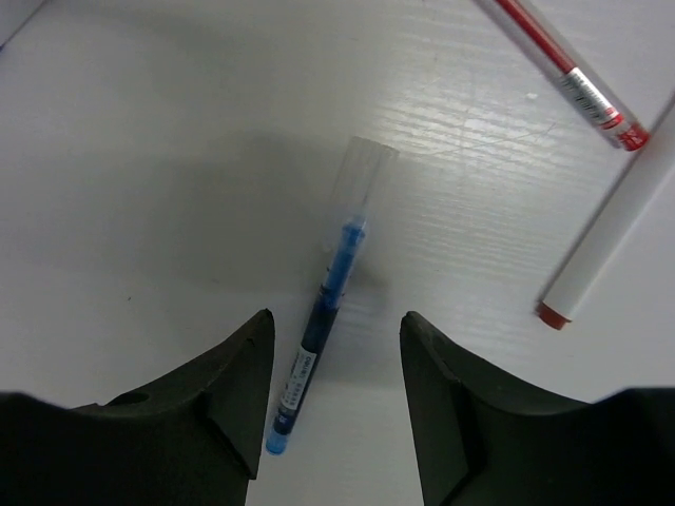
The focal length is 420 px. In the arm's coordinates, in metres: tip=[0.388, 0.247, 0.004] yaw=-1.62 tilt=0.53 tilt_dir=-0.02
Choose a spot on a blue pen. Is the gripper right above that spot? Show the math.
Blue pen: at (316, 348)
Spot straight below the gripper: (338, 305)
Offset right in the picture: about -0.008 m
Offset up in the picture: about -0.018 m
Picture right, in the arm's axes = (cos(yaw), sin(yaw)) = (cos(-1.62), sin(-1.62)) = (-0.049, -0.999)
Picture up, in the arm's axes = (-sin(yaw), cos(yaw)) = (0.999, -0.049)
Move = offset right * picture right + offset up * picture up = -0.008 * (-0.049, -0.999) + (-0.018) * (0.999, -0.049) = (-0.018, 0.009) m
Goal = tip + move = (0.388, 0.247) + (-0.018, 0.009) = (0.370, 0.256) m
Distance to move = sqrt((-0.018)^2 + 0.009^2) = 0.02012 m
Lined up (within 0.02 m)? 0.02012 >= 0.02, so no
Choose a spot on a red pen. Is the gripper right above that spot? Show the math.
Red pen: at (563, 69)
Spot straight below the gripper: (338, 305)
Offset right in the picture: about 0.074 m
Offset up in the picture: about 0.084 m
Picture right, in the arm's axes = (cos(yaw), sin(yaw)) = (cos(-1.62), sin(-1.62)) = (-0.049, -0.999)
Picture up, in the arm's axes = (-sin(yaw), cos(yaw)) = (0.999, -0.049)
Move = offset right * picture right + offset up * picture up = 0.074 * (-0.049, -0.999) + 0.084 * (0.999, -0.049) = (0.080, -0.078) m
Goal = tip + move = (0.388, 0.247) + (0.080, -0.078) = (0.468, 0.169) m
Distance to move = sqrt(0.080^2 + (-0.078)^2) = 0.112 m
Lined up (within 0.02 m)? 0.112 >= 0.02, so no
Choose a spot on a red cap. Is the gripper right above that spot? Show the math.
Red cap: at (554, 316)
Spot straight below the gripper: (338, 305)
Offset right in the picture: about 0.085 m
Offset up in the picture: about -0.006 m
Picture right, in the arm's axes = (cos(yaw), sin(yaw)) = (cos(-1.62), sin(-1.62)) = (-0.049, -0.999)
Picture up, in the arm's axes = (-sin(yaw), cos(yaw)) = (0.999, -0.049)
Move = offset right * picture right + offset up * picture up = 0.085 * (-0.049, -0.999) + (-0.006) * (0.999, -0.049) = (-0.010, -0.085) m
Goal = tip + move = (0.388, 0.247) + (-0.010, -0.085) = (0.378, 0.162) m
Distance to move = sqrt((-0.010)^2 + (-0.085)^2) = 0.086 m
Lined up (within 0.02 m)? 0.086 >= 0.02, so no
